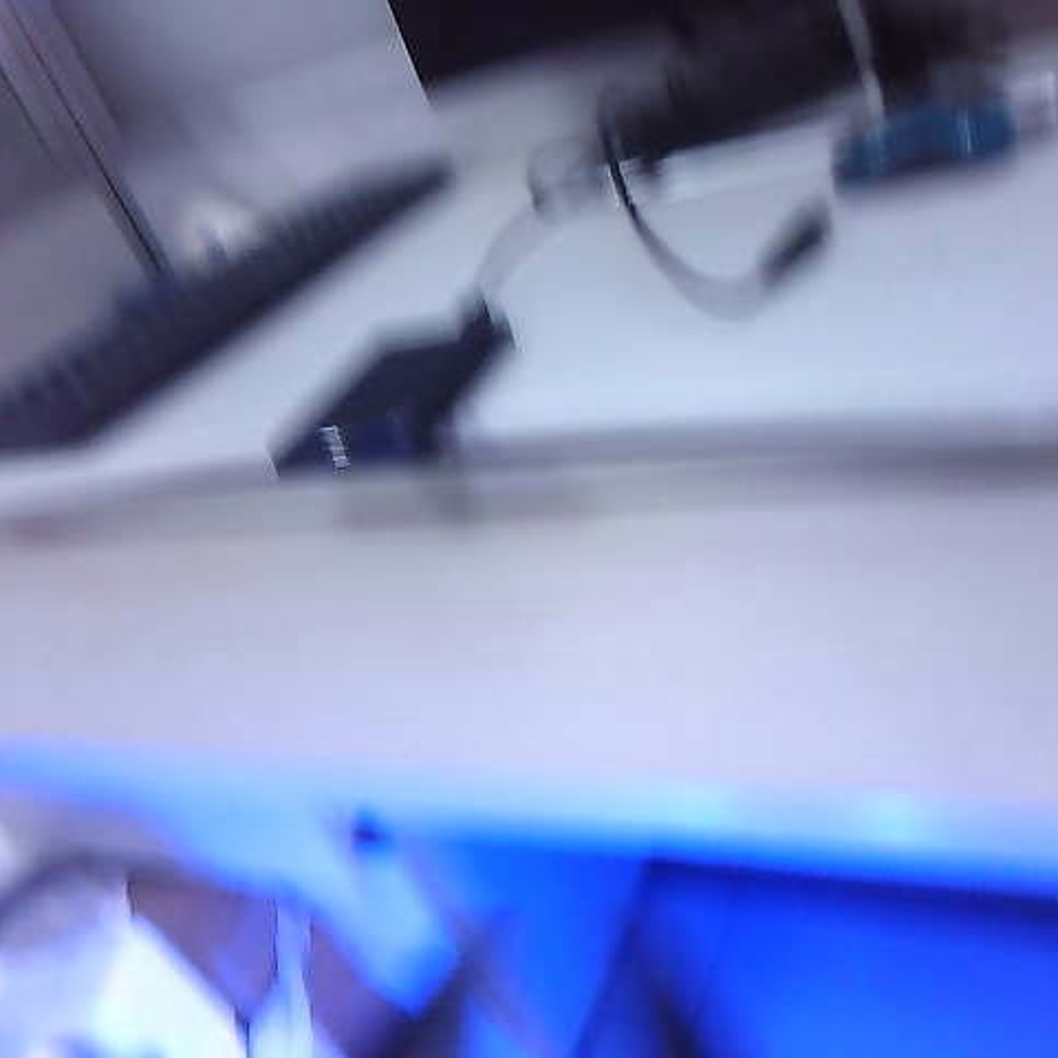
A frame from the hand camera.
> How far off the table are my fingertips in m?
0.167 m.
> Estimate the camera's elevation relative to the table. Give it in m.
0.246 m.
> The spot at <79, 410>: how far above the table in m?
0.078 m.
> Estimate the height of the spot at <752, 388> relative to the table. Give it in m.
0.059 m.
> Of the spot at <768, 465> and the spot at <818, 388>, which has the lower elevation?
The spot at <768, 465>.
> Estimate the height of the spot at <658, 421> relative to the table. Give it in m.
0.052 m.
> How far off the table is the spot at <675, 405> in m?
0.057 m.
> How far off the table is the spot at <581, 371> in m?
0.058 m.
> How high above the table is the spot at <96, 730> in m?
0.000 m.
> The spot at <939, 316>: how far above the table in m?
0.059 m.
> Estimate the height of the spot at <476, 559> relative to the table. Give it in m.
0.000 m.
